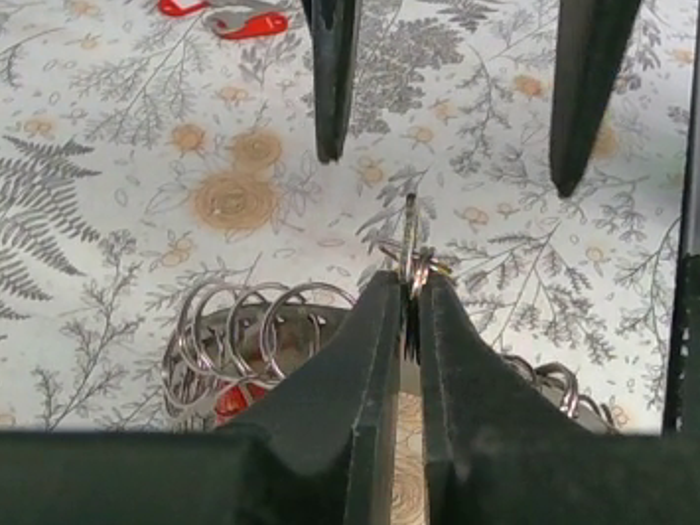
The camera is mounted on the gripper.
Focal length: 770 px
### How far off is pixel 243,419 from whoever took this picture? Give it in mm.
Around 85 mm.

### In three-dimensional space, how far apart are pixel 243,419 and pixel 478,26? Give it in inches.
About 19.5 in apart.

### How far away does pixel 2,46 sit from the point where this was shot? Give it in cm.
Maybe 47.6 cm.

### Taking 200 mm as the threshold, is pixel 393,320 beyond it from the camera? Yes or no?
No.

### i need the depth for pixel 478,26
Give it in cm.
53.3 cm, roughly.

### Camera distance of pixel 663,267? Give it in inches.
Estimated at 15.9 in.

